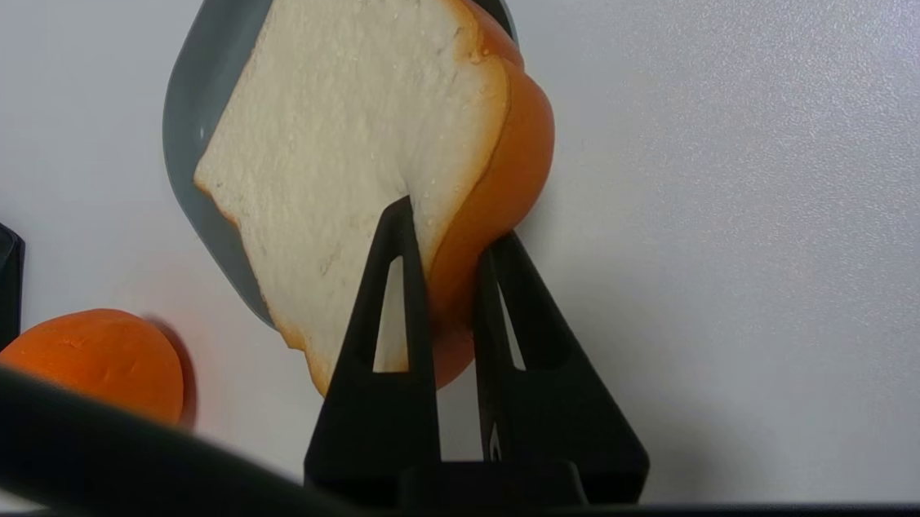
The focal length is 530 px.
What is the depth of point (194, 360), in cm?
24.4
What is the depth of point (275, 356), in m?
0.21
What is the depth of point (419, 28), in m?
0.12
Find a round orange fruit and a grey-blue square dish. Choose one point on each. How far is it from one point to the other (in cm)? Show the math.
Round orange fruit: at (98, 351), depth ≈ 21.2 cm
Grey-blue square dish: at (228, 20), depth ≈ 19.8 cm
Gap across the image ≈ 14.1 cm
Depth gap = 21.2 − 19.8 = 1.4 cm
Distance = √(gap across the image² + depth gap²) = √(14.1² + 1.4²) = 14.2 cm
